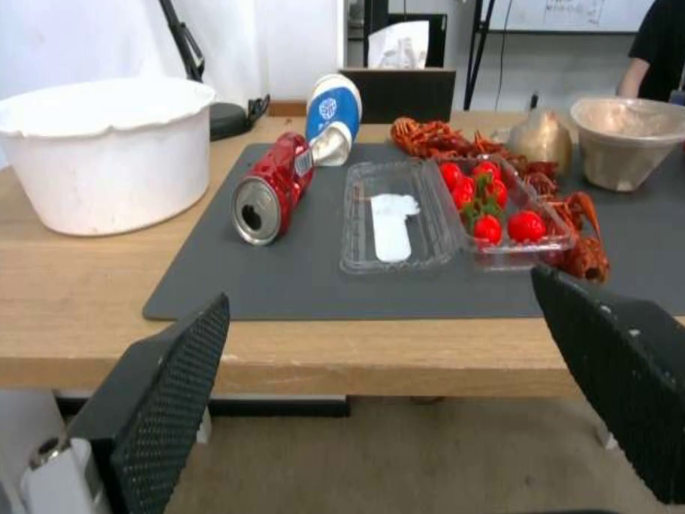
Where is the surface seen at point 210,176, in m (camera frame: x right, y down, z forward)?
(-0.188, -0.086, 0.526)

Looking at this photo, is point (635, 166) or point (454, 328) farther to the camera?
point (635, 166)

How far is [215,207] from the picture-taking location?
44.5cm

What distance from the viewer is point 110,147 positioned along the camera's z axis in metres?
0.348

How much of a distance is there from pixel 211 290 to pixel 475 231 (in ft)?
0.810

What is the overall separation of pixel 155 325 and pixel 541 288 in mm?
274

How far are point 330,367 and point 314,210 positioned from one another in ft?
0.684

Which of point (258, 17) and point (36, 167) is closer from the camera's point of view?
point (36, 167)

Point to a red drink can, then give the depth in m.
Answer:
(276, 185), 0.369 m

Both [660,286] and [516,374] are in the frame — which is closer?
[516,374]

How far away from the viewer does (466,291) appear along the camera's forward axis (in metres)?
0.312

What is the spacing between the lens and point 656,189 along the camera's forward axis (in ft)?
1.609

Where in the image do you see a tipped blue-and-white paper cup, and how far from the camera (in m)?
(330, 117), 0.567 m

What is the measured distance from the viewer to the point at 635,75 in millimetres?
1732

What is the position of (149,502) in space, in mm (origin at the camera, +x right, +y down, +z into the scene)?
(-40, 38, 76)

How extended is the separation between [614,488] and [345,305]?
1162 mm

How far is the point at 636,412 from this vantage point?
0.248 feet

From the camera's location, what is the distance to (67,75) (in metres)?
0.829

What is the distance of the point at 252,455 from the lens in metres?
1.100
